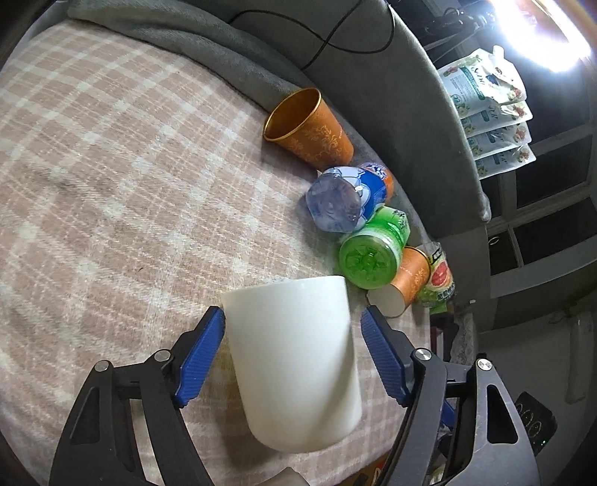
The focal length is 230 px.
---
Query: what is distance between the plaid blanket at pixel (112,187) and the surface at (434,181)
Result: 43.3 cm
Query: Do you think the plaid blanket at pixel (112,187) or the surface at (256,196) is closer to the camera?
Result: the plaid blanket at pixel (112,187)
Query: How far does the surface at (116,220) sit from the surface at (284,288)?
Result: 10.6 cm
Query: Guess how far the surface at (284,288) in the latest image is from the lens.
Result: 10.0 cm
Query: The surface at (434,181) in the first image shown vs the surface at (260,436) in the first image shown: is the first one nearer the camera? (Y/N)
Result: N
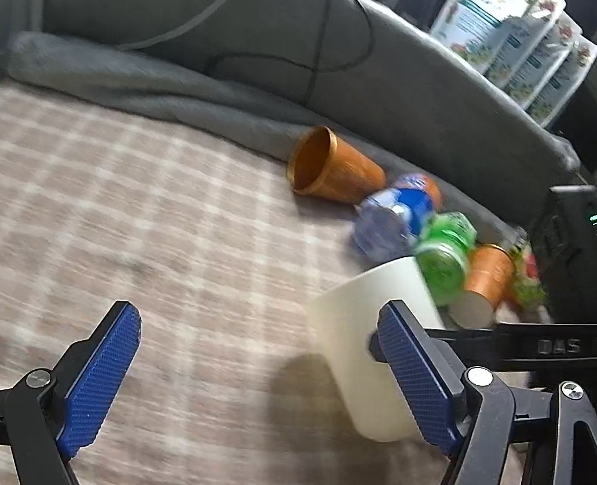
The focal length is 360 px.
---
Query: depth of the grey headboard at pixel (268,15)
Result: 31.0 cm
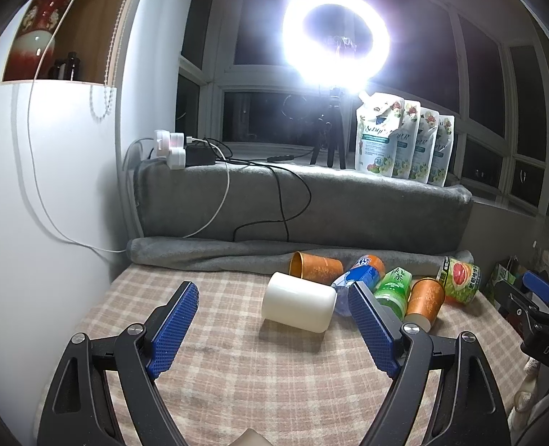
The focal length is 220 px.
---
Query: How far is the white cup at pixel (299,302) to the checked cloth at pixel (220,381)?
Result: 14.6 cm
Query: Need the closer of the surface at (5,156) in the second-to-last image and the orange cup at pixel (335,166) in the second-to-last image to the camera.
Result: the surface at (5,156) in the second-to-last image
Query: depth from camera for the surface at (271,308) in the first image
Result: 9.9 cm
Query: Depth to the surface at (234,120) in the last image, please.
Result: 108.9 cm
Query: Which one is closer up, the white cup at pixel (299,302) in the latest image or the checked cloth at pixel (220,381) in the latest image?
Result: the checked cloth
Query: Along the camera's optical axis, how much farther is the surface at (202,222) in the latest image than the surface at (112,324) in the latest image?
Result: 19.0 cm
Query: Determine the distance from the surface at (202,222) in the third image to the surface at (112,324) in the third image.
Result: 26.9 cm
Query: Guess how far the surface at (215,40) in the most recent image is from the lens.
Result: 83.2 cm
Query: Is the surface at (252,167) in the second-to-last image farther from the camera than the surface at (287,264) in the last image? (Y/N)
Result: N
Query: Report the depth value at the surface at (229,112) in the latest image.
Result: 106.9 cm
